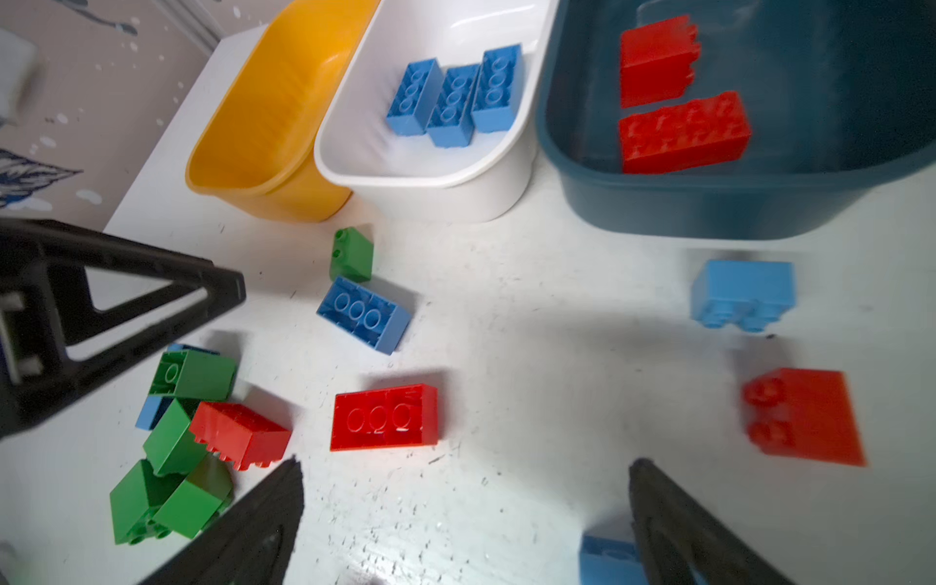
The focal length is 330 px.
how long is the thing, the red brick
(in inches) around 2.7 inches
